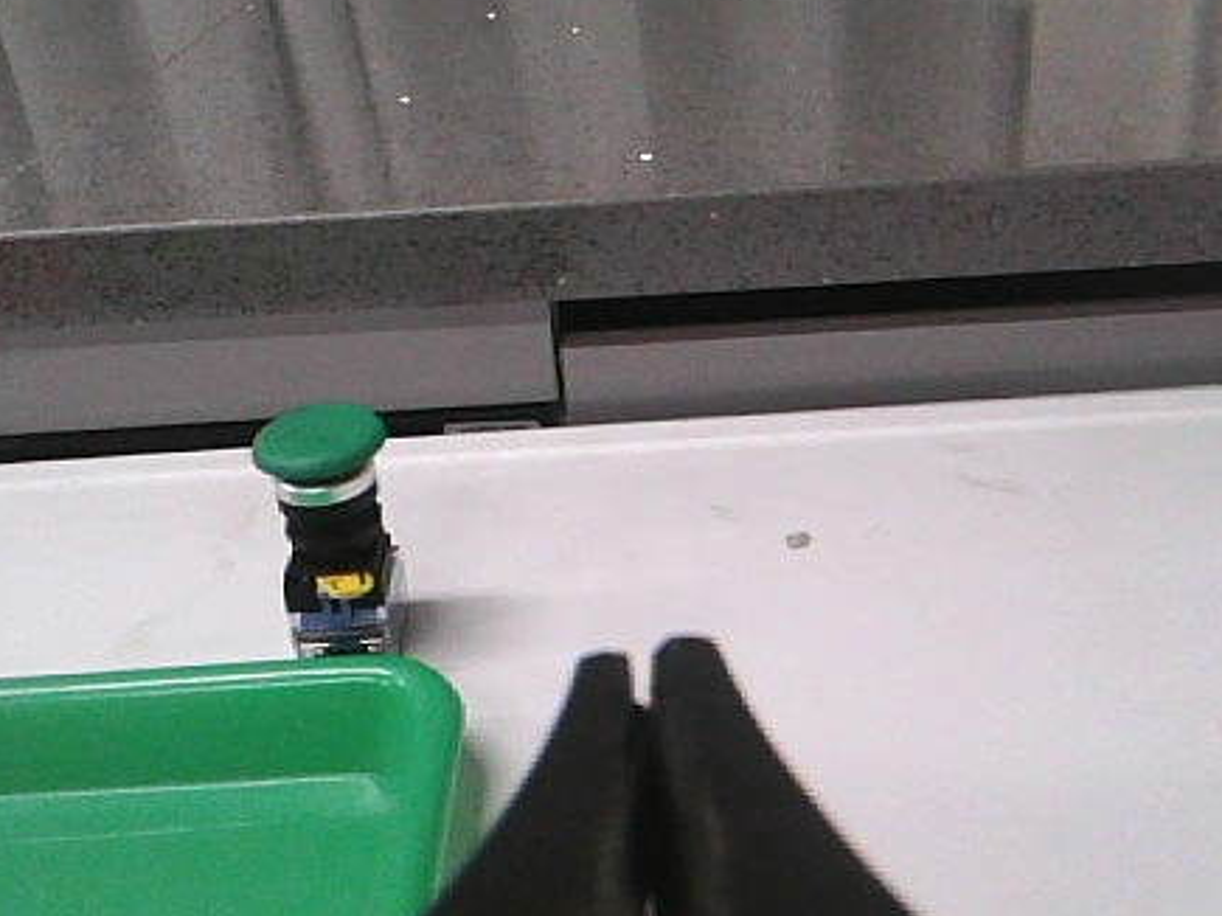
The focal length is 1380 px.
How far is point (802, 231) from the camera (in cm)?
51.8
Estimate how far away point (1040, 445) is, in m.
0.528
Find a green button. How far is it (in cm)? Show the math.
Position in the image: (316, 445)
Opposite edges: (254, 442), (383, 442)
Size in pixels = 383 − 254 = 129 px
Real size ≈ 3.7 cm
Distance from the camera = focal length × real size / size in pixels = 1380 × 3.7 / 129 = 39.6 cm
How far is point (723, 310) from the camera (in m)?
0.572
